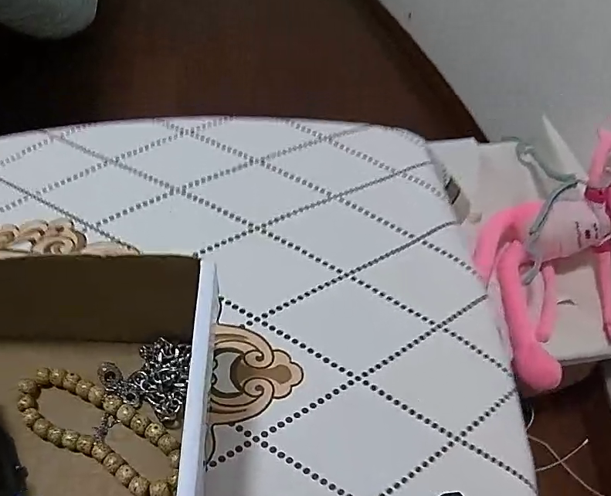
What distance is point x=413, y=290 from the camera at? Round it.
Approximately 29 cm
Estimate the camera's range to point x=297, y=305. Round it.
Approximately 27 cm
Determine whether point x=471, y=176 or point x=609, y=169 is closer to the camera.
Point x=609, y=169
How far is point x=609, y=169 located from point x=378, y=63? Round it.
Approximately 98 cm
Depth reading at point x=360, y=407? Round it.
Approximately 23 cm
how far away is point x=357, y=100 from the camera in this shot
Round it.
Approximately 129 cm
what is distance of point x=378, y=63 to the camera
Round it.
Approximately 148 cm
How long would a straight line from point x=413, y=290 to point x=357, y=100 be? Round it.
Approximately 110 cm
